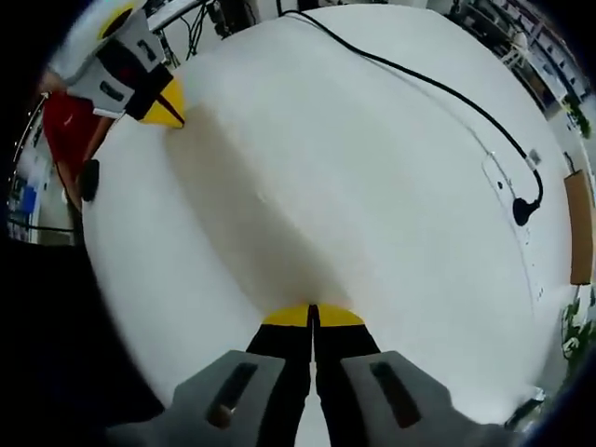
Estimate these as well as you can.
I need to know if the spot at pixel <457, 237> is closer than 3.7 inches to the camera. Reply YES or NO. NO
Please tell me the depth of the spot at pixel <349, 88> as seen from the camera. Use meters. It's about 0.184 meters away.
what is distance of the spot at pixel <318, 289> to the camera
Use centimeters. That's 14.8 centimeters.
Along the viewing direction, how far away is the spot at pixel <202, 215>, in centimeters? Close to 16.3 centimeters.
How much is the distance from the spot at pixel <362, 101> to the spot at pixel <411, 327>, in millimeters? 228 millimeters
